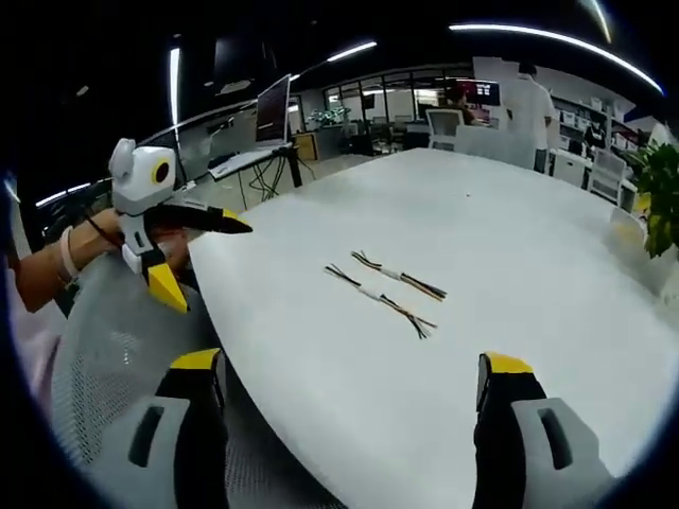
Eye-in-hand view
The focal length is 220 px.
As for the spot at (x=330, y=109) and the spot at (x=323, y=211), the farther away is the spot at (x=330, y=109).
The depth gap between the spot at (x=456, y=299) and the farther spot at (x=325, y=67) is 412.7 cm.
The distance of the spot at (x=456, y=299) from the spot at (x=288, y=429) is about 24.1 cm.
